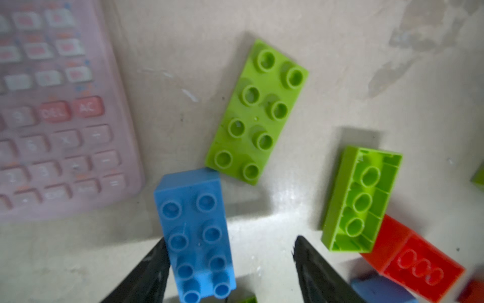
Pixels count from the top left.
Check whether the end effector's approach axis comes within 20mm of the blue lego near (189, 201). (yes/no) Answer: No.
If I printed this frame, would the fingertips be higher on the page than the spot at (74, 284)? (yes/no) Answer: Yes.
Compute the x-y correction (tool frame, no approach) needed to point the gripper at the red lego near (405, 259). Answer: Slide 114mm to the right and 23mm down.
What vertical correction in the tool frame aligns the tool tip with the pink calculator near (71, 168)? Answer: Roughly 44mm up.
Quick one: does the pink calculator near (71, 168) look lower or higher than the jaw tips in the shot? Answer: In the shot, the pink calculator near (71, 168) appears higher than the jaw tips.
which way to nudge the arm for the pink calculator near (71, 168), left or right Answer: Hmm, left.
